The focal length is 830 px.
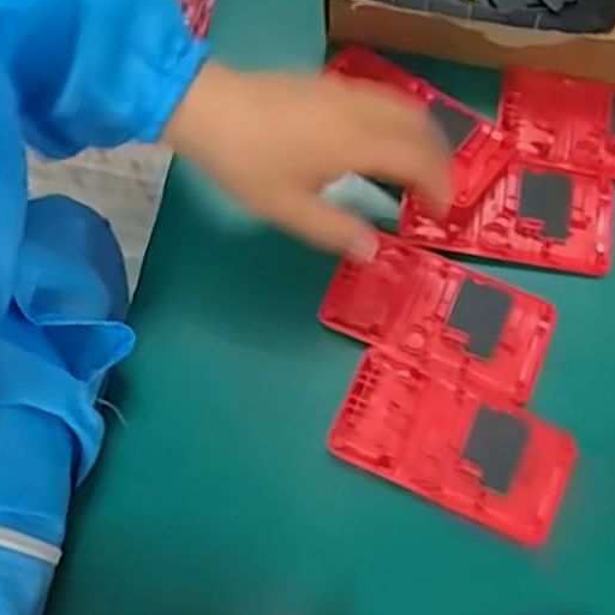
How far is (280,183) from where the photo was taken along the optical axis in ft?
1.210

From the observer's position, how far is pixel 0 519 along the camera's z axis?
0.354 meters

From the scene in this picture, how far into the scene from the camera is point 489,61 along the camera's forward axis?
49.1 cm

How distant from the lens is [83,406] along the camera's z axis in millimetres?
397

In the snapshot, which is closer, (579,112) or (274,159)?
(274,159)

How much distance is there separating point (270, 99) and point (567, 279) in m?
0.214

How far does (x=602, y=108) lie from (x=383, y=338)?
19.5 centimetres

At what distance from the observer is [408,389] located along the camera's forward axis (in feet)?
1.463

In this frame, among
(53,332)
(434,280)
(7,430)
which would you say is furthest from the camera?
(434,280)

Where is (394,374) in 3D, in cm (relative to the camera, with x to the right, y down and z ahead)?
(4.7, 3.5, 44.8)

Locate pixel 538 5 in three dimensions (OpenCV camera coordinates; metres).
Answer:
(0.140, -0.184, 0.492)

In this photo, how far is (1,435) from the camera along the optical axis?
356 mm

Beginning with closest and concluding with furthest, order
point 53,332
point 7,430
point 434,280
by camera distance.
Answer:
point 7,430 → point 53,332 → point 434,280

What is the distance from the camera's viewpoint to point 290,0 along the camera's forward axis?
34.97 inches

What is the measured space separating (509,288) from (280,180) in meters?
0.162

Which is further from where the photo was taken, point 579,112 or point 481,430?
point 579,112

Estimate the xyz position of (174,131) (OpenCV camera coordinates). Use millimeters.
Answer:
(-58, -77, 366)

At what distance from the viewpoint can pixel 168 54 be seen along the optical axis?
0.360m

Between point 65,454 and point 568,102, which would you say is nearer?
point 65,454

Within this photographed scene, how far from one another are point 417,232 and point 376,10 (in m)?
0.127

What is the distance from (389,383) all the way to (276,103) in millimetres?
165

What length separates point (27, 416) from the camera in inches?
14.41

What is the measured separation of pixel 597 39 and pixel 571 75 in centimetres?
3.7
